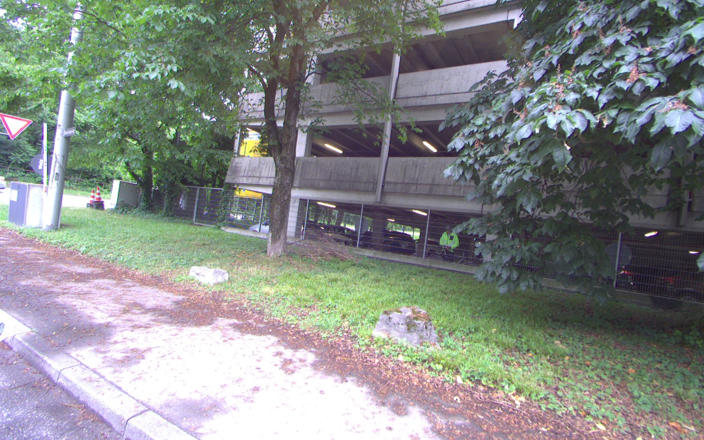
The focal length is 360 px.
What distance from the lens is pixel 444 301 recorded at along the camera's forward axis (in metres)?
6.28

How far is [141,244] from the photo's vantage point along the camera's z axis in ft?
31.5

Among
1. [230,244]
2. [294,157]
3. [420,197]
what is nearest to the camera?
[294,157]

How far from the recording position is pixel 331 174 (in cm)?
1377

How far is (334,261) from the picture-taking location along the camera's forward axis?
910 centimetres

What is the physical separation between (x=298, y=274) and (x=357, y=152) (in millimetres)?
12889

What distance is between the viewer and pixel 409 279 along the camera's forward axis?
8.00 meters

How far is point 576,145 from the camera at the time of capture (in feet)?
9.65

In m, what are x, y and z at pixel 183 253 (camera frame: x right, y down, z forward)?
(-4.16, 0.55, 8.86)

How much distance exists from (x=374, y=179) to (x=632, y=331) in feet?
28.2

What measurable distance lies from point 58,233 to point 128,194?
10446mm

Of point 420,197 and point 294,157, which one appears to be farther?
point 420,197

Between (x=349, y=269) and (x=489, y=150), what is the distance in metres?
4.81

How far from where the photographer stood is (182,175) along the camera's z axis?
17.9m

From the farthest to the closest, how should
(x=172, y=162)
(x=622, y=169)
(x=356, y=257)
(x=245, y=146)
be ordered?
(x=245, y=146), (x=172, y=162), (x=356, y=257), (x=622, y=169)

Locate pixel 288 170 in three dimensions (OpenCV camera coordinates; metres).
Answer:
(-1.59, -1.41, 8.87)

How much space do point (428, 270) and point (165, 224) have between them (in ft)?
35.9

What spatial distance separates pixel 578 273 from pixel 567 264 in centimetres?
65

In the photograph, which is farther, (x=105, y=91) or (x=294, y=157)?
(x=294, y=157)

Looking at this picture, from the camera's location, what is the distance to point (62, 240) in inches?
353

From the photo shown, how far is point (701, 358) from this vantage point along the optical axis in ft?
14.9

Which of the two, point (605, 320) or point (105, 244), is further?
point (105, 244)

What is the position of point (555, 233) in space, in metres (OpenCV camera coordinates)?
(2.51, 0.04, 4.50)
